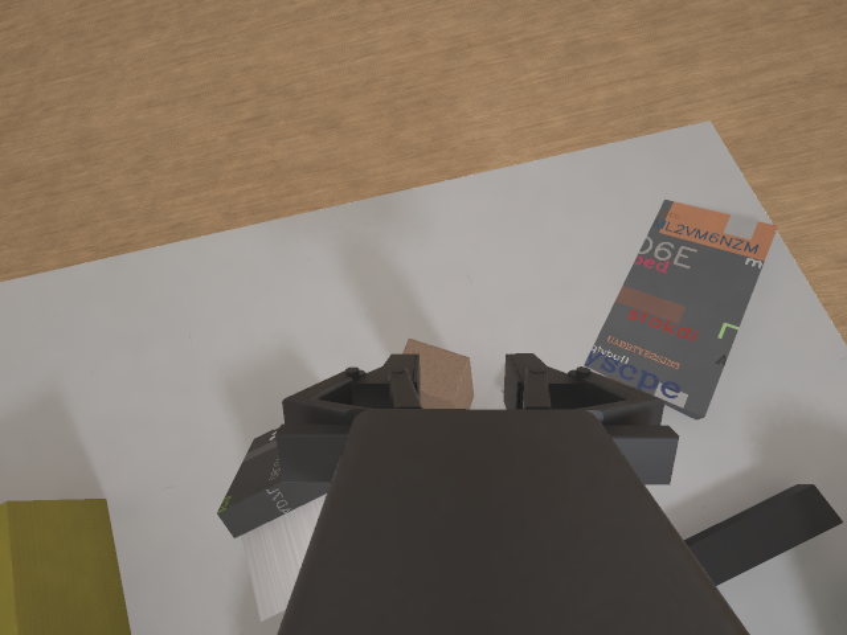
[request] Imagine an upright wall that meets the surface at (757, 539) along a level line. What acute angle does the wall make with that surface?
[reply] 90°.
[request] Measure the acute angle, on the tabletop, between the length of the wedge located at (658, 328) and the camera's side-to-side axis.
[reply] 59°.
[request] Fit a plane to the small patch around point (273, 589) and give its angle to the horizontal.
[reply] 0°.
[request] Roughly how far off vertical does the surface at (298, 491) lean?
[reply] 52°.
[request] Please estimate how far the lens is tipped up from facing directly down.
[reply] 24°.
